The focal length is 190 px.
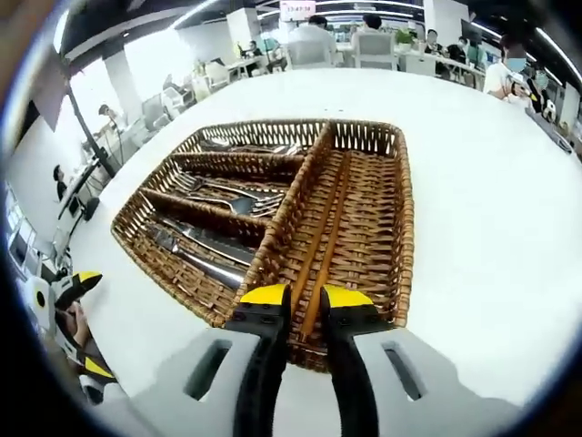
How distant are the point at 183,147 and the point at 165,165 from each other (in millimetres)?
48

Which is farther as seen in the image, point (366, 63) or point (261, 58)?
point (261, 58)

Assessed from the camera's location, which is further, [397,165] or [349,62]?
[349,62]

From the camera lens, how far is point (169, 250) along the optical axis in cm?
19.1

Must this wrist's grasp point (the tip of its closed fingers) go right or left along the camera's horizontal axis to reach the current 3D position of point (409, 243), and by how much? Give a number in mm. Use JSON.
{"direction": "right", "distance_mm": 58}

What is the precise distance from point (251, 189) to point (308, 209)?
0.082m

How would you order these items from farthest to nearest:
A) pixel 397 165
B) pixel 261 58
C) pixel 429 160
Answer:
pixel 261 58 > pixel 429 160 > pixel 397 165

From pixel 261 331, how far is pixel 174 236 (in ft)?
0.666

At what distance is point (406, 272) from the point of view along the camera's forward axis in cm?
9.5

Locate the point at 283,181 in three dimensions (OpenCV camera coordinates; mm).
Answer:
(-21, -25, 226)

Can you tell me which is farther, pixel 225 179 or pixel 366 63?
pixel 366 63

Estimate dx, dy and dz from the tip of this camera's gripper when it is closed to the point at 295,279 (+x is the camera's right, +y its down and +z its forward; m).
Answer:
(-0.016, 0.009, 0.024)

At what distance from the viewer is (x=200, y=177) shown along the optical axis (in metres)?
0.274

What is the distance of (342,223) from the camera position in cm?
18.3

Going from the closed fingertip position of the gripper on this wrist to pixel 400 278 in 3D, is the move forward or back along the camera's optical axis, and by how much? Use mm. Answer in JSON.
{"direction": "back", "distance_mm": 32}

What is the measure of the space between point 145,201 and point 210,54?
211.31 inches

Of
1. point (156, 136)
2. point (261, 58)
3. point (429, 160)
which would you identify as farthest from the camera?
point (261, 58)

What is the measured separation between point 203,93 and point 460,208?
4.076m

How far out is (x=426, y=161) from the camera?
0.763ft

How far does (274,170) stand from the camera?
0.724ft

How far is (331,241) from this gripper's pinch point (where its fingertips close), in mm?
50

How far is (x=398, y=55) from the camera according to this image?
5.103 ft

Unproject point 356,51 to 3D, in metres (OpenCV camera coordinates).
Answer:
(0.588, -1.628, 1.537)

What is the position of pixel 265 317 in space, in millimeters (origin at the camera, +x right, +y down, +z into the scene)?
(-16, 51, 74)

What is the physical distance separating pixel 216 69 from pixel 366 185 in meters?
3.705

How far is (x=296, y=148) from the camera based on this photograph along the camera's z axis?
0.267 meters

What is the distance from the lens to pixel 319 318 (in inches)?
5.02
